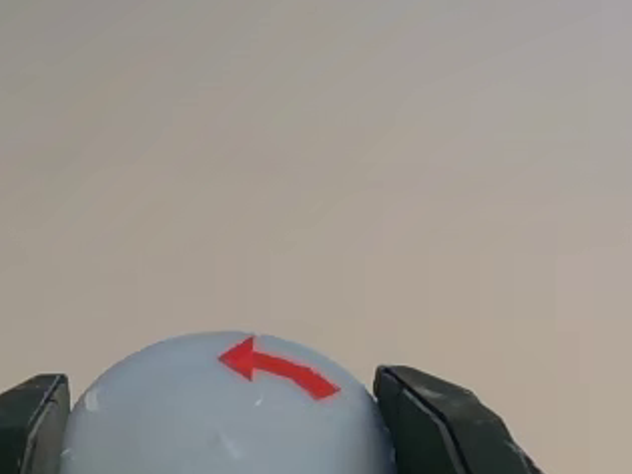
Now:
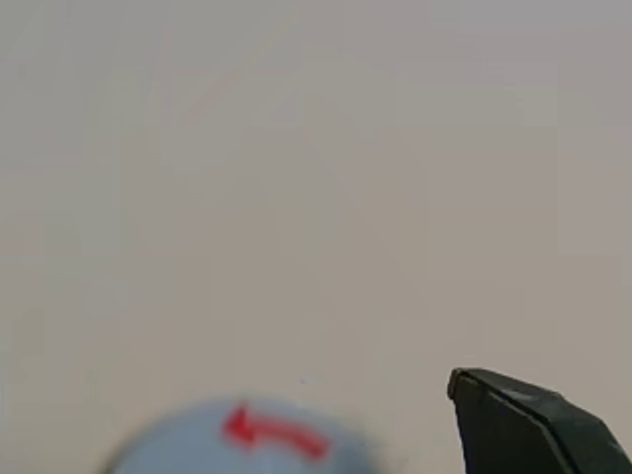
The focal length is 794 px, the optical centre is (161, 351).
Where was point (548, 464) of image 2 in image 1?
on the gripper
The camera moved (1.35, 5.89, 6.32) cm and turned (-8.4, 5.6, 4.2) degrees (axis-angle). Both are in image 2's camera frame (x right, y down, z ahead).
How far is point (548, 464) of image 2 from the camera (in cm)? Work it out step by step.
Match in image 1: it moves with the camera, so can't triangulate
Depth ≈ 8.9 cm
